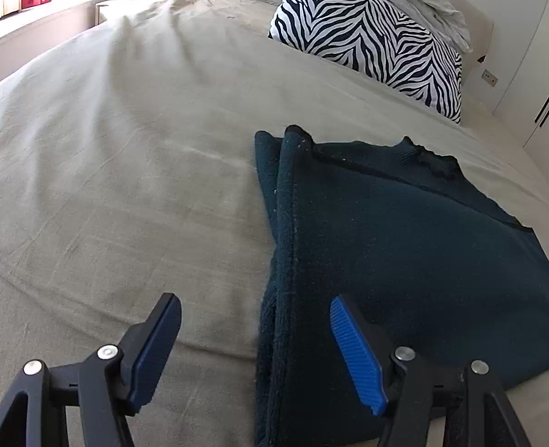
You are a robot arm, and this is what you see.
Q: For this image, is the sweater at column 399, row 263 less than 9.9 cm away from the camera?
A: no
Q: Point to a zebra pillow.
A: column 368, row 39
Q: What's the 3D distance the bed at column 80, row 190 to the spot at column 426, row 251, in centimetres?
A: about 28.1 cm
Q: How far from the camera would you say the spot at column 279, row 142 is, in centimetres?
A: about 24.3 cm
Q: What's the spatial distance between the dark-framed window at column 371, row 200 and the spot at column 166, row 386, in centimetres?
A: dark-framed window not visible
